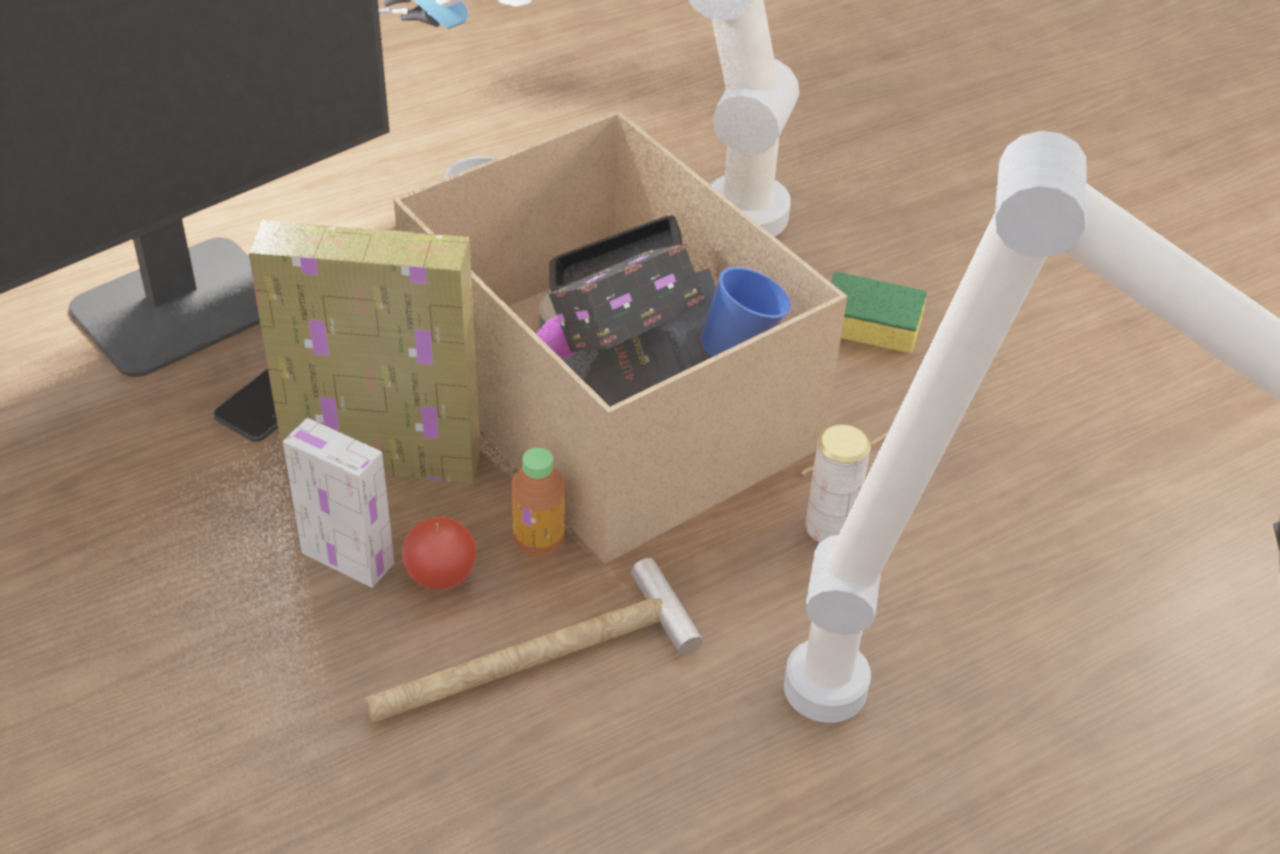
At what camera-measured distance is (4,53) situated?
1656 millimetres

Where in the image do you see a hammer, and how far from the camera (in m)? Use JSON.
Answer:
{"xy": [550, 646], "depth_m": 1.626}

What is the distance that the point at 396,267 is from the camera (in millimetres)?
1603

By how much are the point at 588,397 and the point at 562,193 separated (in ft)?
1.41

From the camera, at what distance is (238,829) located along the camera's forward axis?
1499 mm

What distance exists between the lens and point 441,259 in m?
1.61

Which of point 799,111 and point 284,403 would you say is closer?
point 284,403

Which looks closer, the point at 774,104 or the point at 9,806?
the point at 9,806

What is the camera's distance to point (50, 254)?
1.83 meters

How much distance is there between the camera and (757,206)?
2105 millimetres

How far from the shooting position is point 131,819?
1.50 meters

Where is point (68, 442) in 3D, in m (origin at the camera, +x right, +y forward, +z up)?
(-0.628, 1.834, -0.017)

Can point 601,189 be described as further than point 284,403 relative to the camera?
Yes

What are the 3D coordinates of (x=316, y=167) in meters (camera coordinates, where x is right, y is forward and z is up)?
(-0.427, 2.203, 0.342)

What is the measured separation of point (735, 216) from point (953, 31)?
0.85 m

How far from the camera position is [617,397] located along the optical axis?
70.19 inches

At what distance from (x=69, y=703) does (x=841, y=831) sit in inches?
29.03

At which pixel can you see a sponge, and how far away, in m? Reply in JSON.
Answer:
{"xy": [880, 311], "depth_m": 1.970}

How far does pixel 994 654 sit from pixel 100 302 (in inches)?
43.70
